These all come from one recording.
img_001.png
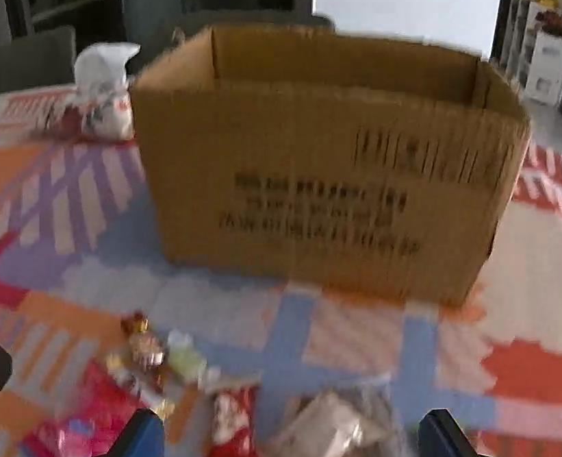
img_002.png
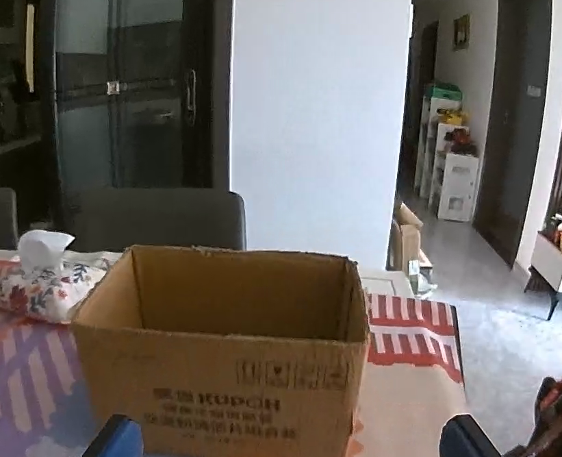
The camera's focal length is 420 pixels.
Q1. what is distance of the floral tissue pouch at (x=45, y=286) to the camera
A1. 54.5 cm

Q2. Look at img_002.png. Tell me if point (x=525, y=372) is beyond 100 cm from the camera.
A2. Yes

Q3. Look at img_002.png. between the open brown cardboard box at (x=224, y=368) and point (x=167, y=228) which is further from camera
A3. Point (x=167, y=228)

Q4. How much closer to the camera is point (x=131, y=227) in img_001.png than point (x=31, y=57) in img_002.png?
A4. 258.2 cm

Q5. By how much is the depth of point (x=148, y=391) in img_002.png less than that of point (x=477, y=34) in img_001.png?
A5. 87.2 cm

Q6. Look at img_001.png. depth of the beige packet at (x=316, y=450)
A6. 18.1 cm

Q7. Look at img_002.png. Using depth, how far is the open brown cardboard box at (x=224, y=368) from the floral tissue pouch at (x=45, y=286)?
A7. 39.2 cm

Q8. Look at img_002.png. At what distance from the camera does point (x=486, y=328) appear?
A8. 189.6 cm

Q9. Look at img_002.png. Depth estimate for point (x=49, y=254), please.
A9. 57.7 cm

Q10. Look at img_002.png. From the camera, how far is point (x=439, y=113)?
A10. 382.9 cm

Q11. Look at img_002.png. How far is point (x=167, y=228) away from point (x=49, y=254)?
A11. 28.9 cm

